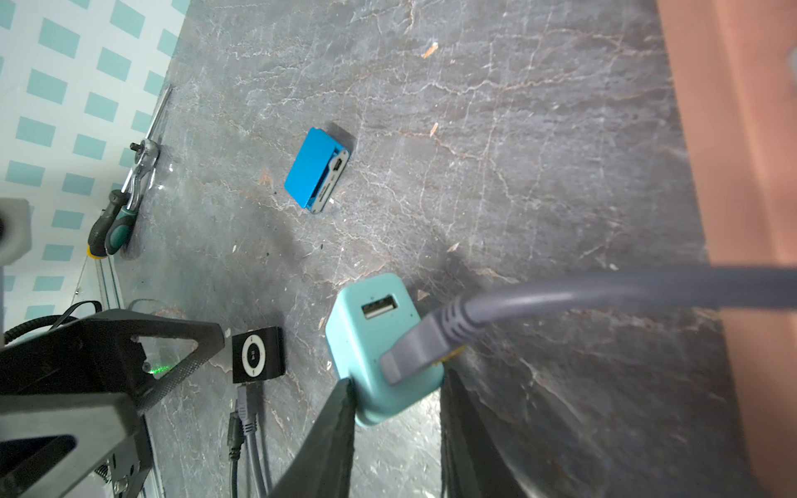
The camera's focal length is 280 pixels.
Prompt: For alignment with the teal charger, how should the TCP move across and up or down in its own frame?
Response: 0.3 inches left / 0.9 inches up.

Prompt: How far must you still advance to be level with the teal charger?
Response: 0.6 inches.

